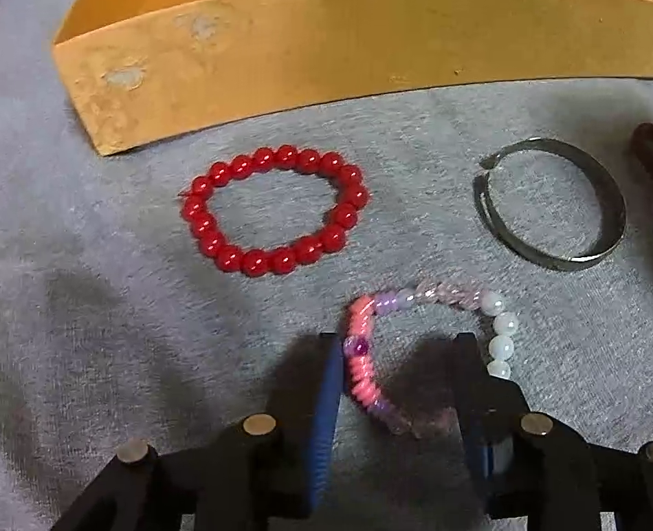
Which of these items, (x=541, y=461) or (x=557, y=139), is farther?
(x=557, y=139)

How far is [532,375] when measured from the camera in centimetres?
11.9

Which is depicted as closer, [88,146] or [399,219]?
[399,219]

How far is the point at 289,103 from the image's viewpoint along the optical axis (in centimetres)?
17.8

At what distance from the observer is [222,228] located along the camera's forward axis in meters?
0.154

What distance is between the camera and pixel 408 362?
0.125m

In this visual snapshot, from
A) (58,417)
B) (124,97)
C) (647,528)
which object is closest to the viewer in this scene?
(647,528)

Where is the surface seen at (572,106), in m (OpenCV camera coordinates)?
(0.128, -0.084, 0.183)

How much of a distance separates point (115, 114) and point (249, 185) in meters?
0.069

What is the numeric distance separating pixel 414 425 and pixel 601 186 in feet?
0.431

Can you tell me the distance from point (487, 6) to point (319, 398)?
0.169 m

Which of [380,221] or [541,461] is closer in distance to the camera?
[541,461]

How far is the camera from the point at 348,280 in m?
0.140

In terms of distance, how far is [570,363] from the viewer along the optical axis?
4.68 inches

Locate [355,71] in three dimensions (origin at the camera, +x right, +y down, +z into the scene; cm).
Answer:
(1.0, -8.4, 17.0)

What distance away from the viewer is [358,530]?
0.102 meters

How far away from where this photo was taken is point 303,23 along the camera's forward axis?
0.144 meters

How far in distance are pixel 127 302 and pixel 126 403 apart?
0.119 ft

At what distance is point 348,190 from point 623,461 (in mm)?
123

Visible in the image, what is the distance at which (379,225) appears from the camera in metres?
0.150

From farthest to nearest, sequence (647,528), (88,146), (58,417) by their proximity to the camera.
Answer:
(88,146)
(58,417)
(647,528)

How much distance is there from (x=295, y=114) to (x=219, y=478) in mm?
154

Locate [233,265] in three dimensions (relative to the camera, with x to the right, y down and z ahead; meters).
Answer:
(-0.032, 0.000, 0.142)
